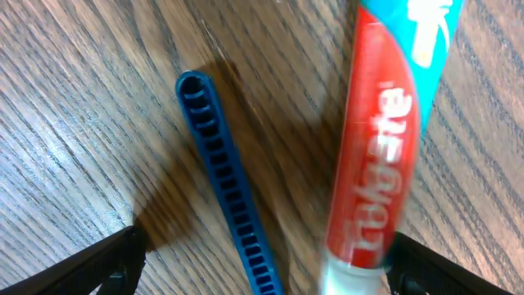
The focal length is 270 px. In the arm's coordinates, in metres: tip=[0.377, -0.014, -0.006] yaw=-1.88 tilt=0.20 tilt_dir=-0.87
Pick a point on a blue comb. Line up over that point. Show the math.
Blue comb: at (225, 192)
Spot straight below the gripper: (260, 242)
Error right in the picture ~ -0.011 m
Error up in the picture ~ 0.022 m
Picture right, in the arm's axes = (cos(yaw), sin(yaw)) = (cos(-1.88), sin(-1.88)) = (-0.304, -0.953)
Picture up, in the arm's axes = (-sin(yaw), cos(yaw)) = (0.953, -0.304)
Move = error right * picture right + error up * picture up = -0.011 * (-0.304, -0.953) + 0.022 * (0.953, -0.304) = (0.024, 0.004) m
New position = tip + move = (0.377, -0.014) + (0.024, 0.004) = (0.401, -0.010) m
Distance to move = sqrt(0.024**2 + 0.004**2) = 0.024 m
Already lined up (within 0.02 m)? 0.024 >= 0.02, so no
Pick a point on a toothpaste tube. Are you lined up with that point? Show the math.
Toothpaste tube: at (381, 156)
Spot straight below the gripper: (260, 242)
Error right in the picture ~ 0.034 m
Error up in the picture ~ 0.035 m
Picture right, in the arm's axes = (cos(yaw), sin(yaw)) = (cos(-1.88), sin(-1.88)) = (-0.304, -0.953)
Picture up, in the arm's axes = (-sin(yaw), cos(yaw)) = (0.953, -0.304)
Move = error right * picture right + error up * picture up = 0.034 * (-0.304, -0.953) + 0.035 * (0.953, -0.304) = (0.023, -0.043) m
New position = tip + move = (0.377, -0.014) + (0.023, -0.043) = (0.400, -0.057) m
Distance to move = sqrt(0.023**2 + (-0.043)**2) = 0.049 m
Lined up (within 0.02 m)? 0.049 >= 0.02, so no
